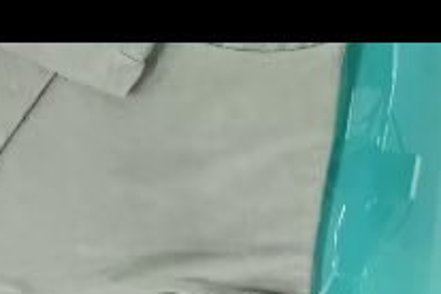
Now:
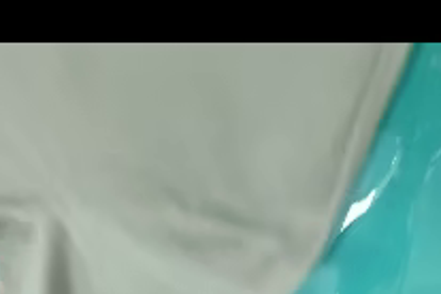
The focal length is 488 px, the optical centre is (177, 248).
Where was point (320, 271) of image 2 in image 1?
out of view
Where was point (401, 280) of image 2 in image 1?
out of view
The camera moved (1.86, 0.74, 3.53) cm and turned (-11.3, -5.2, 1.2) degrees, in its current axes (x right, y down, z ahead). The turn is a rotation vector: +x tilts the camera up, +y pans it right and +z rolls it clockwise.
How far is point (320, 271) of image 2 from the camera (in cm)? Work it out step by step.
In image 1: out of view, so can't triangulate
Depth ~ 28.2 cm
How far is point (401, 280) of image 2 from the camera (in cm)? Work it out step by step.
In image 1: out of view, so can't triangulate
Depth ~ 26.8 cm
